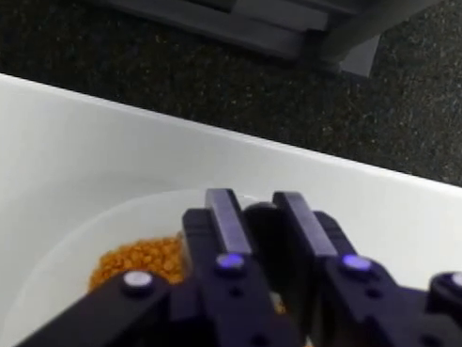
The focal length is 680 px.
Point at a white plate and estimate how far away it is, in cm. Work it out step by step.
Pixel: (145, 217)
Endpoints: (7, 313), (185, 189)
Span in pixels = sqrt((185 - 7)^2 + (313 - 189)^2) = 217 px
True span: about 9.7 cm
Distance from the camera = focal length * true span / span in pixels = 680 * 9.7 / 217 = 30.4 cm
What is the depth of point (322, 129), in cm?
119.7
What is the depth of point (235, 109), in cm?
119.7
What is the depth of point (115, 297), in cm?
11.5
